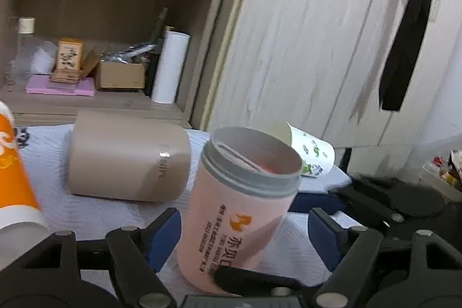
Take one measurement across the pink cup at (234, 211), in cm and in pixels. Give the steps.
Physical size ≈ 5.5 cm
Opposite edges: (190, 199), (279, 224)
Size in the image = √((279 - 190)² + (224 - 199)²) = 92 px
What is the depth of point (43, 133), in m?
0.27
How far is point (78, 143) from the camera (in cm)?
20.6
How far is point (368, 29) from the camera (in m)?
0.75
